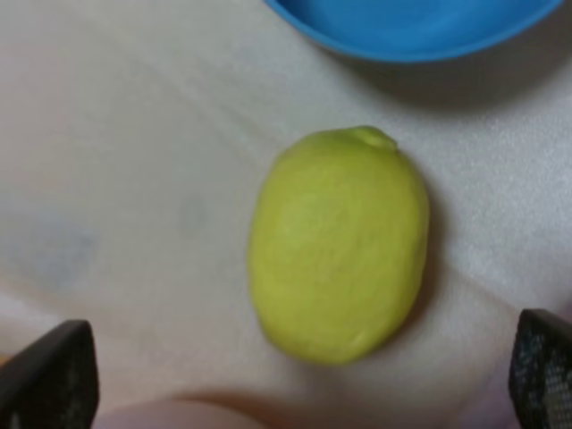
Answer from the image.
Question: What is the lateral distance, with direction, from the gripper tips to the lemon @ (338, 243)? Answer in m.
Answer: right: 0.013 meters

